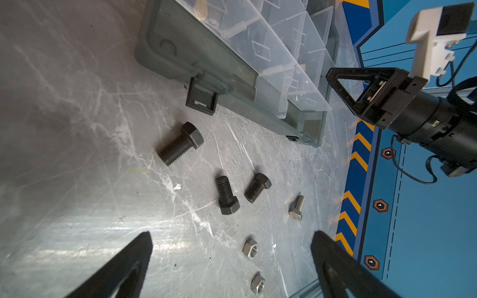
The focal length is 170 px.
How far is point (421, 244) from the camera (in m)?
0.550
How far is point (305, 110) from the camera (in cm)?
32.3
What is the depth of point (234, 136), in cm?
22.1
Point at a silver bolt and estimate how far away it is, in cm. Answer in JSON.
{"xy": [295, 211], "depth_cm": 33.9}
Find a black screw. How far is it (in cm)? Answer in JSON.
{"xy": [191, 139], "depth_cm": 15.3}
